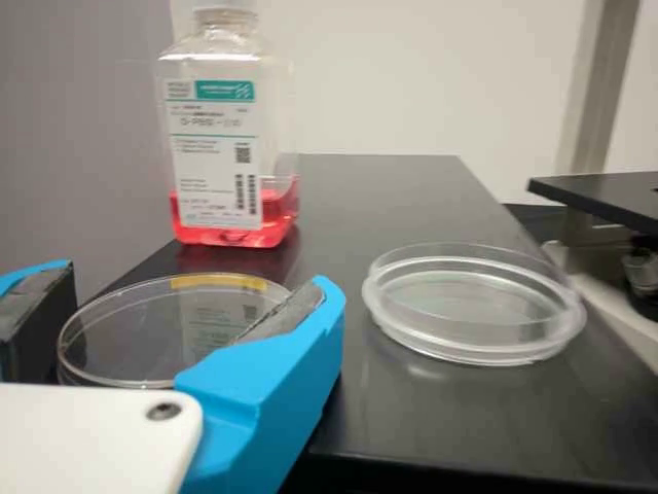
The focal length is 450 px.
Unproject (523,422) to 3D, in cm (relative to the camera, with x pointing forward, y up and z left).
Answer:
(14.8, -5.8, -6.3)

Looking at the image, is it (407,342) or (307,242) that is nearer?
(407,342)

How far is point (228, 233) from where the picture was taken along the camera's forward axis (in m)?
0.296

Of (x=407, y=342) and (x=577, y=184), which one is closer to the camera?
(x=407, y=342)

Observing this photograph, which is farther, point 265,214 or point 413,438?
point 265,214

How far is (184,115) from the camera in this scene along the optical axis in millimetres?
273

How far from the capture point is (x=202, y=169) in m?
0.282

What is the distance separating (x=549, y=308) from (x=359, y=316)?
0.284ft

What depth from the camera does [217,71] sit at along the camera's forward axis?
0.265 meters

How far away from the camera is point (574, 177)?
1.322 ft

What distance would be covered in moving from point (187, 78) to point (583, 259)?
0.361 m

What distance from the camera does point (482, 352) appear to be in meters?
0.171

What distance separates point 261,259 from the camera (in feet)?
0.924

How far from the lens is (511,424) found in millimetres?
147

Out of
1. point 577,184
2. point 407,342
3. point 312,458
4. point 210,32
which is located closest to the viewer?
point 312,458

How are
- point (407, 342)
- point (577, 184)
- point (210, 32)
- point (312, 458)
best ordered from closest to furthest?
point (312, 458)
point (407, 342)
point (210, 32)
point (577, 184)

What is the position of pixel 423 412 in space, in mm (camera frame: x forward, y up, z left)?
(152, -56, -31)

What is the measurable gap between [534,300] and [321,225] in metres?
0.175

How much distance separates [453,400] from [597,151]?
374mm

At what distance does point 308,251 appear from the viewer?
295 millimetres

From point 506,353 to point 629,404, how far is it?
0.041m

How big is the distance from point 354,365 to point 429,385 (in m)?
0.029

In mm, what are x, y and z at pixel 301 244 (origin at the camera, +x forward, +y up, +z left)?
(308, 1, 19)
